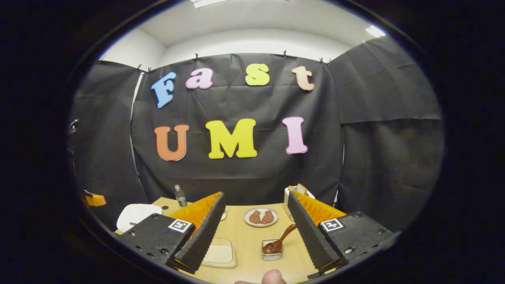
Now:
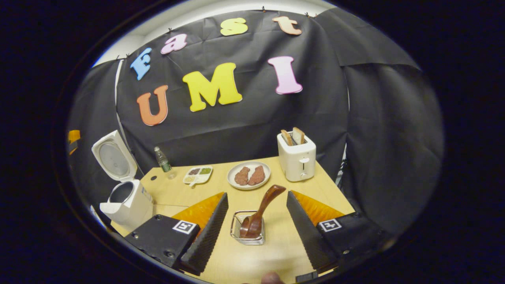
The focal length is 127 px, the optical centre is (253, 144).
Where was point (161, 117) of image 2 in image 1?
[178, 155]
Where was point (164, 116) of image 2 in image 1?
[182, 155]
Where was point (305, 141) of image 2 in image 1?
[307, 195]
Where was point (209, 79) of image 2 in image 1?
[230, 132]
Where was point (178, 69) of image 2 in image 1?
[202, 112]
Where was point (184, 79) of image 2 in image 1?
[206, 125]
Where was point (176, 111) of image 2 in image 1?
[194, 153]
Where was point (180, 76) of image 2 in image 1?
[203, 120]
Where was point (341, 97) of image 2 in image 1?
[337, 152]
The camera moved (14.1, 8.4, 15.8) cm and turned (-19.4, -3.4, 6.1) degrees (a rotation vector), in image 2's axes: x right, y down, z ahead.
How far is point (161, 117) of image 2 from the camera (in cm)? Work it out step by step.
In image 1: (178, 155)
Lens distortion: too large to triangulate
Estimated depth ~ 71.6 cm
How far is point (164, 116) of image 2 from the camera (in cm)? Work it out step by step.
In image 1: (182, 155)
Lens distortion: too large to triangulate
Estimated depth ~ 71.8 cm
